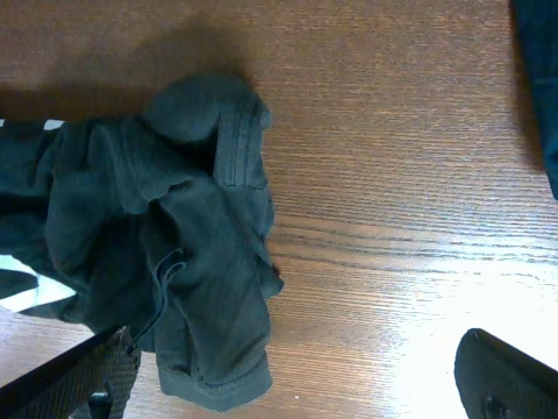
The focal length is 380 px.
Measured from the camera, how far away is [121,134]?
0.576ft

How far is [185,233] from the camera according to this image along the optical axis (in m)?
0.191

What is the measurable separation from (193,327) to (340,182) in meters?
0.112

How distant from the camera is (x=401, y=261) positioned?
0.226 m

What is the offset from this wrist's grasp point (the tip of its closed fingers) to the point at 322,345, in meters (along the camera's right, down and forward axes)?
(0.026, 0.057, 0.159)

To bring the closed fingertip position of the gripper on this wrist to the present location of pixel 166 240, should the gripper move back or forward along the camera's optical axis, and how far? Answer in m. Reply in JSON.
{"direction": "forward", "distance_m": 0.101}

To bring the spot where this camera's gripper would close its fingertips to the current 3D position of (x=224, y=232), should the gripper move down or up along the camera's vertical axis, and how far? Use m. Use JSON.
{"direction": "up", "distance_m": 0.023}

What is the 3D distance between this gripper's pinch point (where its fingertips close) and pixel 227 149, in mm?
103

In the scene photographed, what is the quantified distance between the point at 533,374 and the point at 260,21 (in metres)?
0.195

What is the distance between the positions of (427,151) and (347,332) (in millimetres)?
126

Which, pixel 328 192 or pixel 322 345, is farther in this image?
pixel 322 345

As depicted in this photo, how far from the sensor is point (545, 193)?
0.656 ft

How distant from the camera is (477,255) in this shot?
0.711 feet

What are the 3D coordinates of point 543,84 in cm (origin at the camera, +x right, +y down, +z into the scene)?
(12.4, -5.8, 16.9)

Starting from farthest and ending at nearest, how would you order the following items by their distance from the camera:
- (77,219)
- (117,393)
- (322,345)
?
(322,345) > (77,219) > (117,393)

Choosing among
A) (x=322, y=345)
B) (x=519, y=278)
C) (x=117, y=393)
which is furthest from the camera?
(x=322, y=345)

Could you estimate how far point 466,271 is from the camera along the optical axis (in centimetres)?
22.1

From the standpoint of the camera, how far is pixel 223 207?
0.190 m

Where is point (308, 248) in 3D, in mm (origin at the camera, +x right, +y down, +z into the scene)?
(19, 24, 234)

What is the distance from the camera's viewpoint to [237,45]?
206 mm

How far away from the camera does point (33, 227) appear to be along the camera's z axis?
0.713 ft

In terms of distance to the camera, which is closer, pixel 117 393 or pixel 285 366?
pixel 117 393

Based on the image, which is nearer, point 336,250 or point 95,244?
point 95,244

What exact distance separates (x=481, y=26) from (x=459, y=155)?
6.5 centimetres

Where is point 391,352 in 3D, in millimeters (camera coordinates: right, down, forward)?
(75, 94, 246)

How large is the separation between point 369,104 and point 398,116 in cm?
1.7

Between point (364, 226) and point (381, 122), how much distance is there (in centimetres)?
6.1
